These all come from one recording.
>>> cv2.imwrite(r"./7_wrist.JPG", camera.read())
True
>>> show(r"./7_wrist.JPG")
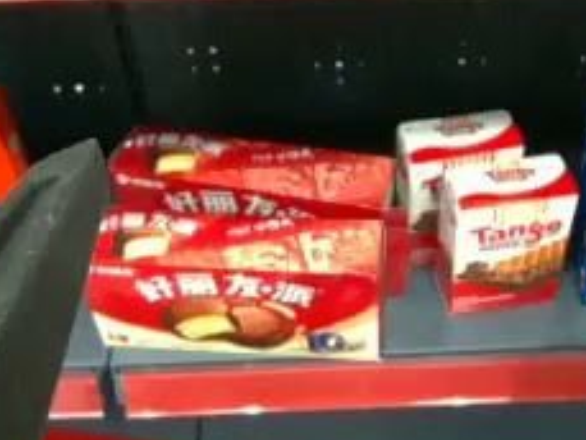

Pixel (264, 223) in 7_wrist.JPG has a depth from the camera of 25.8 in.
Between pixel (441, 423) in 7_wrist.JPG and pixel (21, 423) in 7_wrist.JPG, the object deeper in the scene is pixel (441, 423) in 7_wrist.JPG.
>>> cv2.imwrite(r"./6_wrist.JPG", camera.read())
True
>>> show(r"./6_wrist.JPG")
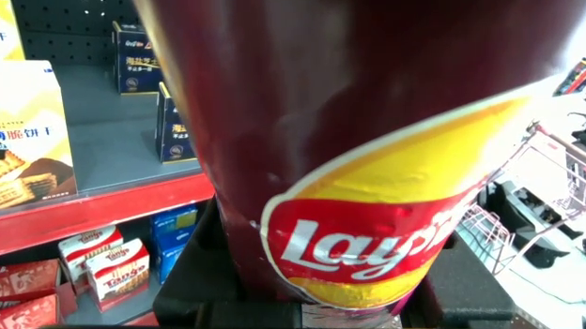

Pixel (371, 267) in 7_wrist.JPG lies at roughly 24.6 in from the camera.
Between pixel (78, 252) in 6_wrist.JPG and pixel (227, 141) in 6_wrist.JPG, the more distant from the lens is pixel (78, 252) in 6_wrist.JPG.
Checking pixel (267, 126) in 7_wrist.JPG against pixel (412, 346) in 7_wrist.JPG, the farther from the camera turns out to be pixel (267, 126) in 7_wrist.JPG.
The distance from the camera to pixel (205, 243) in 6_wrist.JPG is 3.4 in.
